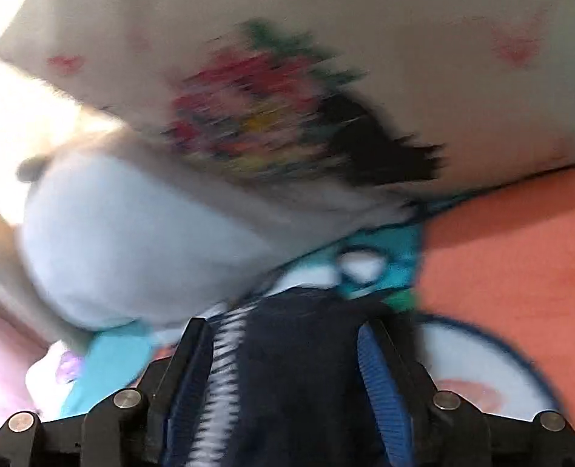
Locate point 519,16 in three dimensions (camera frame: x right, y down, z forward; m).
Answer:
(0.091, -0.085, 0.106)

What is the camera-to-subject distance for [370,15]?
11.7 centimetres

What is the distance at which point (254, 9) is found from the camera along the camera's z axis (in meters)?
0.123

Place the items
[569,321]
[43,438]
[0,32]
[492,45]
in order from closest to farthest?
[43,438], [492,45], [569,321], [0,32]

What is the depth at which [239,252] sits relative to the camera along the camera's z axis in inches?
10.99

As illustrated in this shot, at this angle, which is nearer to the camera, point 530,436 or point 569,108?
point 530,436

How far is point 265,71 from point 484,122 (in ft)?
0.347

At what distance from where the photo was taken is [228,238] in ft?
0.902

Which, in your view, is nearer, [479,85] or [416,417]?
[416,417]

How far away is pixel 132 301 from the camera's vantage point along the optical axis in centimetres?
30.9

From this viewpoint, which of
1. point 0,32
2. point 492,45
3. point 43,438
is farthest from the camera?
point 0,32

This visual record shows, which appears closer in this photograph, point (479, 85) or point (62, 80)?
point (479, 85)

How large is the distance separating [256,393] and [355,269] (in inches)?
4.66

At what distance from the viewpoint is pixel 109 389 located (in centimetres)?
34.8

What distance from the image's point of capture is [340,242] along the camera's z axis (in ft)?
0.930

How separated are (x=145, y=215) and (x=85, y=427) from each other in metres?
0.223

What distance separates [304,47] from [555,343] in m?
0.175

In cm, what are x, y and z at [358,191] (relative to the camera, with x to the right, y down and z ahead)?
(5.0, -2.9, 25.9)

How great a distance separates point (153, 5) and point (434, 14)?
0.113 meters

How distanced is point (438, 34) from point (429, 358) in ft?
0.511

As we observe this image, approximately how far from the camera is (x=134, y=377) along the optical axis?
33.8 centimetres

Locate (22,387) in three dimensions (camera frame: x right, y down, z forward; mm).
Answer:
(-1259, 743, 1332)

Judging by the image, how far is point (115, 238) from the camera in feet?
0.903
